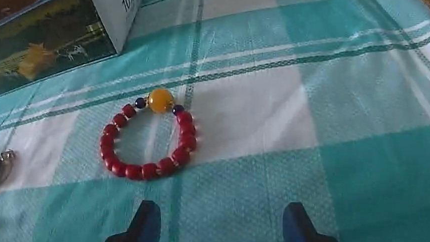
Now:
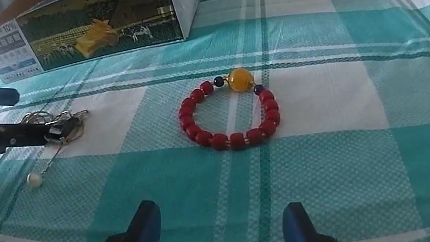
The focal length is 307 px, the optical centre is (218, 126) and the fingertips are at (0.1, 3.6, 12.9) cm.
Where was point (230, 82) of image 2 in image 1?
[150, 104]
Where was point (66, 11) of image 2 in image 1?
[3, 38]
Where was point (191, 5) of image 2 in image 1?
[123, 17]
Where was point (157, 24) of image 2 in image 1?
[90, 41]
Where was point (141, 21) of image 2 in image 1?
[74, 40]
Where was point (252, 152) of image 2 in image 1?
[164, 183]
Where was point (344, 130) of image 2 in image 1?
[264, 152]
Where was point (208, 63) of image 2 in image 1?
[137, 80]
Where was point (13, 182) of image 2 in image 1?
out of view
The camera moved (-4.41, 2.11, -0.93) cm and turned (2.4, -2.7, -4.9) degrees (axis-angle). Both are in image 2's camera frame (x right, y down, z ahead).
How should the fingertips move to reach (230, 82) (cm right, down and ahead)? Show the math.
Match in image 1: (150, 104)
Lens distortion: small
Corrected for the turn = (150, 104) rotated by (-2.4, 2.7, 4.9) degrees = (167, 112)
Disparity in x = 167 − 230 = -63 px
Pixels from centre = 167 − 218 = -51 px
Depth = (focal length × move right − pixels from centre × move ahead) / disparity = (307 × (-4.41) − (-51) × (-0.93)) / (-63) = (-1353.87 − 47.43) / (-63) = -1401.3 / (-63) = 22.2 cm
Right of the camera = (x − centre x) × depth / focal length = (230 − 218) × 22.2 / 307 = 0.9 cm
Down from the camera = (y − centre y) × depth / focal length = (82 − 126) × 22.2 / 307 = -3.2 cm
From the fingertips = (right, down, depth) − fingertips = (0.9, -3.2, 22.2) − (0.1, 3.6, 12.9) = (0.8, -6.8, 9.3) cm
Between the fingers? no
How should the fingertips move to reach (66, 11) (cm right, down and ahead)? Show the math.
Match in image 1: (3, 38)
Lens distortion: too large to triangulate
Estimated depth ≈ 27.2 cm
Right of the camera ≈ -15.7 cm
Down from the camera ≈ -11.8 cm
From the fingertips = (right, down, depth) − fingertips = (-15.7, -11.8, 27.2) − (0.1, 3.6, 12.9) = (-15.8, -15.4, 14.3) cm
Between the fingers? no
